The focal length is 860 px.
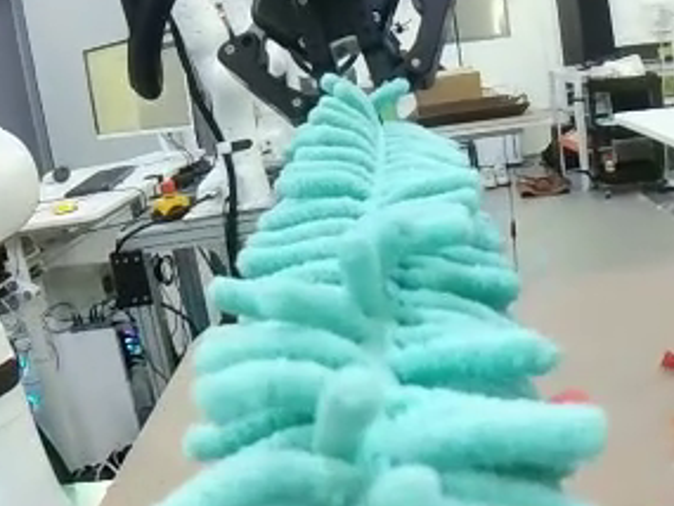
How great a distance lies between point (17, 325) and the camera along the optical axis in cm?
217.2

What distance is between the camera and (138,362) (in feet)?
7.532

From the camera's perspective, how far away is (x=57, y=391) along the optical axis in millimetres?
2244

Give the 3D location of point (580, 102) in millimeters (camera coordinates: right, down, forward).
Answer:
(1627, -1013, 5492)

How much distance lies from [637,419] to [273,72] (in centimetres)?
33.9

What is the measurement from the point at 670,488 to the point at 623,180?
540.2 centimetres

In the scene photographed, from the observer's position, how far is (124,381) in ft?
7.457

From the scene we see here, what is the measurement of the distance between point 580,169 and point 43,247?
427.7 centimetres

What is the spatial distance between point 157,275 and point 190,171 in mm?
407

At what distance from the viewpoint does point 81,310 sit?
2.408m

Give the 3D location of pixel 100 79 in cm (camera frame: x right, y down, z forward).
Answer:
(-87.5, -64.7, 303.3)

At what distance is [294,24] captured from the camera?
0.431 metres

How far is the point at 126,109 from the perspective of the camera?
3.049m

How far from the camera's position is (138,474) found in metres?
0.596

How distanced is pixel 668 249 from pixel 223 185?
2514 millimetres

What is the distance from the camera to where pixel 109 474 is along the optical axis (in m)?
2.323

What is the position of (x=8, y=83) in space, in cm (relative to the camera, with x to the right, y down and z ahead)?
(-240.2, -124.9, 584.5)
